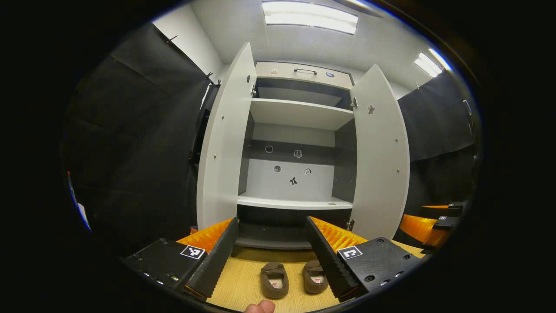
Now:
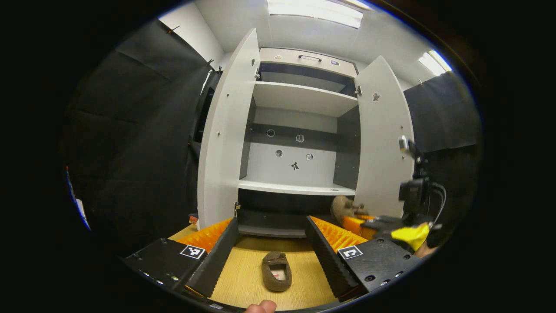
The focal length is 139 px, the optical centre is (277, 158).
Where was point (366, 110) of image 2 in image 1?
[362, 123]
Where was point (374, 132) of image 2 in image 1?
[370, 145]
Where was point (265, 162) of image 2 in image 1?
[264, 178]
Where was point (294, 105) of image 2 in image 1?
[291, 121]
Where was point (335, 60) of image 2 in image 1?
[330, 72]
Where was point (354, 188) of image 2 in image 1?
[352, 201]
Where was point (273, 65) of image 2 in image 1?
[269, 80]
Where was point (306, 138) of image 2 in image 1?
[303, 153]
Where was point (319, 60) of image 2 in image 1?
[314, 73]
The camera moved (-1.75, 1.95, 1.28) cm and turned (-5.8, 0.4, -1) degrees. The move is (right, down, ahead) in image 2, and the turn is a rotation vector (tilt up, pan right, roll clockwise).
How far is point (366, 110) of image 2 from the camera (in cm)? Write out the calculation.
Match in image 1: (362, 123)
Lens distortion: too large to triangulate
Depth by eye ≈ 49.7 cm
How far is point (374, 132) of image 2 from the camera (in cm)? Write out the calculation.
Match in image 1: (370, 145)
Lens distortion: too large to triangulate
Depth by eye ≈ 44.8 cm
